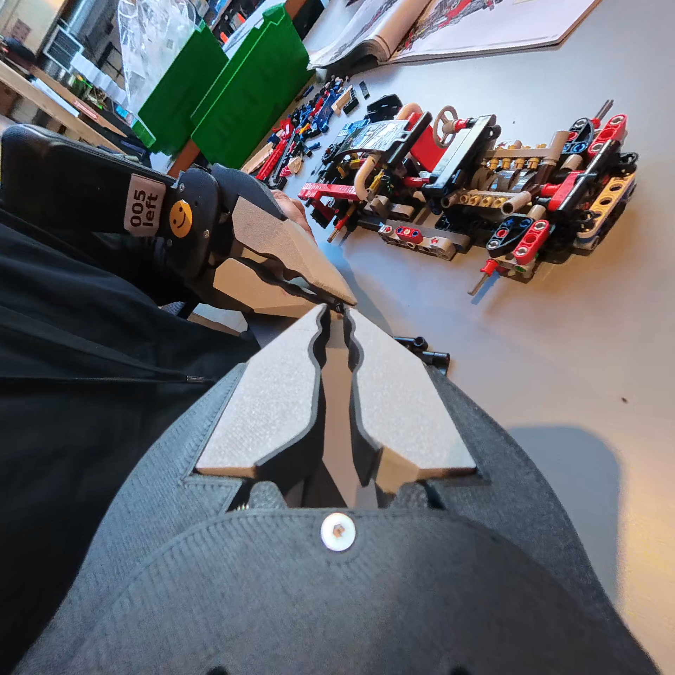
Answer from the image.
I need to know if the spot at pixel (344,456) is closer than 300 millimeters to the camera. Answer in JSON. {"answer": true}
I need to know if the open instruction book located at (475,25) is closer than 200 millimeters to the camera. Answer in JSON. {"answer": false}
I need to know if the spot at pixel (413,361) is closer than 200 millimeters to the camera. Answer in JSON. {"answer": true}
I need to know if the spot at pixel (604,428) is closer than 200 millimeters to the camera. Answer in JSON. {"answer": true}
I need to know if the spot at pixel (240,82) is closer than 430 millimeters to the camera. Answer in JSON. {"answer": false}
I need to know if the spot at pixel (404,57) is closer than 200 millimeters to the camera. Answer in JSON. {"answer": false}
